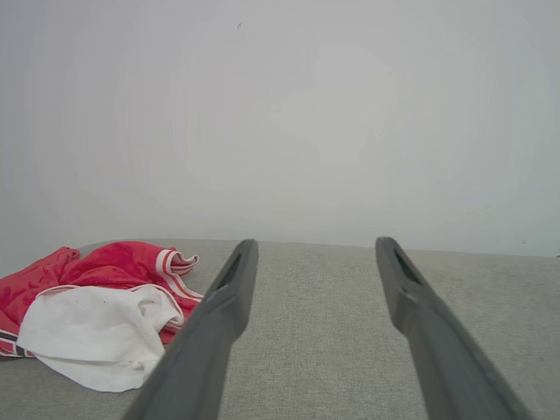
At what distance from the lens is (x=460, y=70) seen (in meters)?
0.51

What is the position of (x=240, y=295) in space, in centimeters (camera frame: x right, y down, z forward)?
(-1.1, 2.4, 8.6)

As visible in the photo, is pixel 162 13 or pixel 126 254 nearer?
pixel 126 254

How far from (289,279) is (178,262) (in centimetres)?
13.2

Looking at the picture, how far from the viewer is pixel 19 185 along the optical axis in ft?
2.11

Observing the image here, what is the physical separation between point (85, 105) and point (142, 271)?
403mm

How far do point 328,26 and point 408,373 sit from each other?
0.53m

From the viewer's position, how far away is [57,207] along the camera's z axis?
654 millimetres

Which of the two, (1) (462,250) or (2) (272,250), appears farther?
(1) (462,250)

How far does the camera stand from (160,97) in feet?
1.83

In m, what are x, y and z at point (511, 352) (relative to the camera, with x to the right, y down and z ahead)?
(0.226, 0.141, 0.262)

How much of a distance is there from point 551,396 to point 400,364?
0.13 metres

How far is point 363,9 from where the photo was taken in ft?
1.60

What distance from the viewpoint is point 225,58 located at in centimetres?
52.8

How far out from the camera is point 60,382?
0.867 feet

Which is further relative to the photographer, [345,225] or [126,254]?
[345,225]

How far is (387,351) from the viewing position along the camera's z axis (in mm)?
272

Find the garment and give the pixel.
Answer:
(85, 306)
